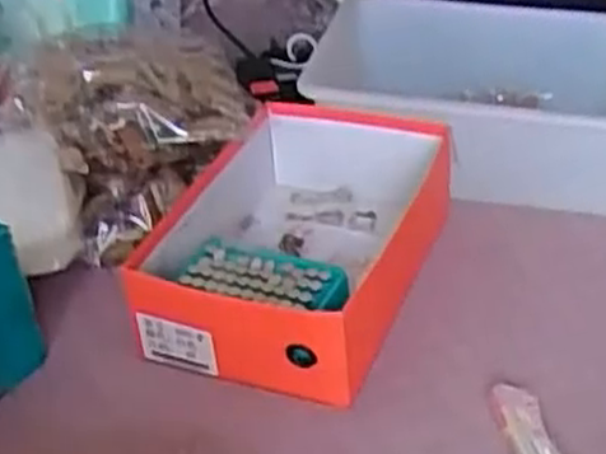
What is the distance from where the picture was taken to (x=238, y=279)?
2.672ft

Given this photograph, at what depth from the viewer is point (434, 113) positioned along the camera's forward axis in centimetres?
95.7

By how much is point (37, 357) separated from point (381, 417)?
0.922ft

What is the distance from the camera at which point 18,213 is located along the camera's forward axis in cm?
85.6

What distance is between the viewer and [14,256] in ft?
2.633

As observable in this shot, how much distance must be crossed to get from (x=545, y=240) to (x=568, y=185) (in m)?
0.060

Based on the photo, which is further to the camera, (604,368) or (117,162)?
(117,162)

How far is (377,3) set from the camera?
1185mm

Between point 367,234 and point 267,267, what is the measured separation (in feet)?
0.581

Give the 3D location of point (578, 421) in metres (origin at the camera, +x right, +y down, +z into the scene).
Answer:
(0.208, 0.147, 0.756)

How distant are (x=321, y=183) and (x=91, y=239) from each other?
247mm

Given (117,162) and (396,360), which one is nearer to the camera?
(396,360)

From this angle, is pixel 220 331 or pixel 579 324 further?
pixel 579 324

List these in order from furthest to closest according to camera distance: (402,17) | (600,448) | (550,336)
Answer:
(402,17)
(550,336)
(600,448)

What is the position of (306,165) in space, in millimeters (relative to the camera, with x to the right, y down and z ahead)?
(3, -60, 991)

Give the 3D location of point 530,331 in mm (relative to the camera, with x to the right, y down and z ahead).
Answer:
(187, 86, 825)

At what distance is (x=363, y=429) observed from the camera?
743mm

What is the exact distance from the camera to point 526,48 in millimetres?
1129

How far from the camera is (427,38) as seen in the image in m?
1.129

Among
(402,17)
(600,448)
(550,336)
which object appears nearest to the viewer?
(600,448)

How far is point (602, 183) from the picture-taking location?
968mm

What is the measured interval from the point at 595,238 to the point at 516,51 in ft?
0.875

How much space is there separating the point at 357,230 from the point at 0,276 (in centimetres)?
35.2
